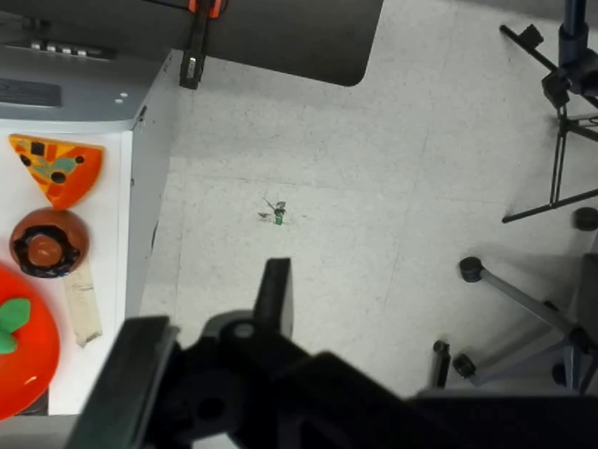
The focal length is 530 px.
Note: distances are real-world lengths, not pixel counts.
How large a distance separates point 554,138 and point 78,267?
4.132 feet

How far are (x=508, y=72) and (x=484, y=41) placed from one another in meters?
0.103

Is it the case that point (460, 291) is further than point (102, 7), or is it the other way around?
point (460, 291)

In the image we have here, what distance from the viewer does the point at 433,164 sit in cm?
134.4

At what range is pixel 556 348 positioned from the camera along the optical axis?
145.3 cm

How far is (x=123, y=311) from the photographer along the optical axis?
509 millimetres

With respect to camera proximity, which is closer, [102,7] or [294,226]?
[102,7]

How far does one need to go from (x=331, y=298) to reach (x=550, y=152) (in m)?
0.715

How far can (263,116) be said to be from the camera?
48.94 inches

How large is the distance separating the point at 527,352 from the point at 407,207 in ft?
1.884

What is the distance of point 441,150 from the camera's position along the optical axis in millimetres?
1331

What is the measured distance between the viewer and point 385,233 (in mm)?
1406

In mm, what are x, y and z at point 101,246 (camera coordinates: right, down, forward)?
(-173, 20, 482)

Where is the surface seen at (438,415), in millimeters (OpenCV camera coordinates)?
(22, 30, 83)

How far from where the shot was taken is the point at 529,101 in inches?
51.38

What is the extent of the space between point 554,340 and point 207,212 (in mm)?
1012

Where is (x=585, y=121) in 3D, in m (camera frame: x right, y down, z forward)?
(0.731, -0.262, 1.287)

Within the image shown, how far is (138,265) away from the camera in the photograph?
0.536 meters

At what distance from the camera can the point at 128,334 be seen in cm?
11.4

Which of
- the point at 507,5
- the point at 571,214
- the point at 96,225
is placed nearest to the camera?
the point at 96,225

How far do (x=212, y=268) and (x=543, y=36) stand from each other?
101.3 cm

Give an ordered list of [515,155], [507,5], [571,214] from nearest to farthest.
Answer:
1. [507,5]
2. [515,155]
3. [571,214]

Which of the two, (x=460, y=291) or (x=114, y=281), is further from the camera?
(x=460, y=291)
